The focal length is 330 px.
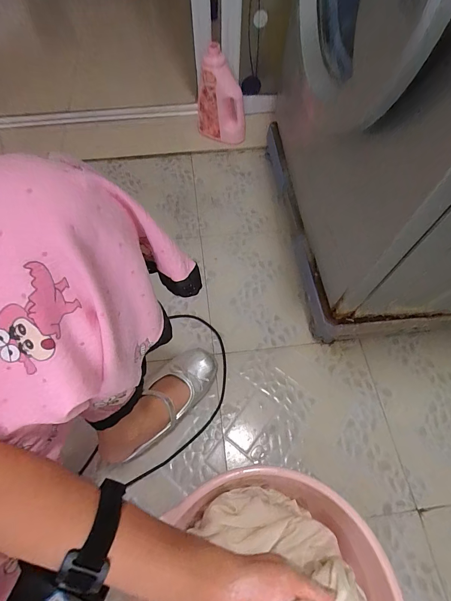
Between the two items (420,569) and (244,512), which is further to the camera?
(420,569)

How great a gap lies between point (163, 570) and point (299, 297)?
0.532 m

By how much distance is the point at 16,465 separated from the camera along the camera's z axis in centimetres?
25.1

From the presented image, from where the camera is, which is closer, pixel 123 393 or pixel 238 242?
pixel 123 393

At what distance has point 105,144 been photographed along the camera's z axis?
3.045 ft

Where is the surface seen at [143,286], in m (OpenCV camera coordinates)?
(-0.076, -0.013, 0.302)

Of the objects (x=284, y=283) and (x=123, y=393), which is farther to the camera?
(x=284, y=283)

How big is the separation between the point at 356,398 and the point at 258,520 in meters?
0.290

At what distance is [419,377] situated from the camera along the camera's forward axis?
0.635m

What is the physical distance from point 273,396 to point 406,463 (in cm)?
24.7

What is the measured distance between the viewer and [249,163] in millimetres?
928

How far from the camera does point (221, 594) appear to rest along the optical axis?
28.2cm

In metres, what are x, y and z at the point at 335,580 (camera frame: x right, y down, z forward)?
(0.109, 0.277, 0.324)

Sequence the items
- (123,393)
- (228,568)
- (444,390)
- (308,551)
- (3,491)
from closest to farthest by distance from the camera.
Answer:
(3,491)
(228,568)
(123,393)
(308,551)
(444,390)

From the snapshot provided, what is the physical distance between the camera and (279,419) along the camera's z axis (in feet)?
1.978

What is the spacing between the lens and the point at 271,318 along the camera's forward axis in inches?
27.05

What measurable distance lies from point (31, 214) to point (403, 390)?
658 millimetres

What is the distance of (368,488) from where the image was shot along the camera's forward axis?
21.38 inches

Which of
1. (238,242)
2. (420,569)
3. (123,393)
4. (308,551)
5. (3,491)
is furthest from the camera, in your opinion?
(238,242)

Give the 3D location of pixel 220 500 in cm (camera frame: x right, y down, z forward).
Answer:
(-0.6, 27.1, 44.5)

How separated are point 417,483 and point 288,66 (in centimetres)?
90.0

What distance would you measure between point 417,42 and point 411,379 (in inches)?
21.92

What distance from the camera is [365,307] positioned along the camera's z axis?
565 mm
